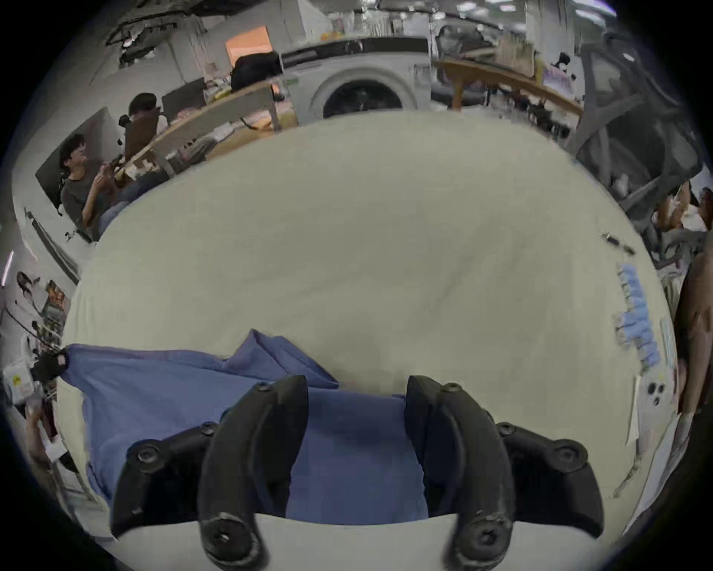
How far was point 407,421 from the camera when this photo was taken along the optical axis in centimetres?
12.5

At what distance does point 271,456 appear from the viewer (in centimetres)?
7.7

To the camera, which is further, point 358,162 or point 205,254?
point 358,162

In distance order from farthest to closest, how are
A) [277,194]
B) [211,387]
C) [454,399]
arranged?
[277,194], [211,387], [454,399]

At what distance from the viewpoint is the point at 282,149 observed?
0.392 metres

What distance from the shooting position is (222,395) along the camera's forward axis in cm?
15.6

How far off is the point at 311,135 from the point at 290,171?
200 mm

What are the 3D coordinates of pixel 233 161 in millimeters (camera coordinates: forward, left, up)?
(436, 328, 331)

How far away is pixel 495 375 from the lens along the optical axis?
0.123m

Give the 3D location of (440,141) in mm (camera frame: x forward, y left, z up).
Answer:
(313, -156, 267)

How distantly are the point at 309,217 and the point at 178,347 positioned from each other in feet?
0.693

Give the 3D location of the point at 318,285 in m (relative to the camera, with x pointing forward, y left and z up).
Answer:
(0.183, 0.033, 0.000)

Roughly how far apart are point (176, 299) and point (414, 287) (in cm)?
27.7

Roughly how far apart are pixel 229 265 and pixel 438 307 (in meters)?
0.223

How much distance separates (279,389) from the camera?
0.111 meters

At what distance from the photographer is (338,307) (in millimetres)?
169

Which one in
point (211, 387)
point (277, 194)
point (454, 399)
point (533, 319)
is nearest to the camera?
point (454, 399)

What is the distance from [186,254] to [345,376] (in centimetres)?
29.1

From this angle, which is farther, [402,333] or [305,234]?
[305,234]

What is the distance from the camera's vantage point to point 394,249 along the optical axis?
0.192 meters

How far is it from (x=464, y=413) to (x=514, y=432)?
3.4cm

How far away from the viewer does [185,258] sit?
0.243 meters
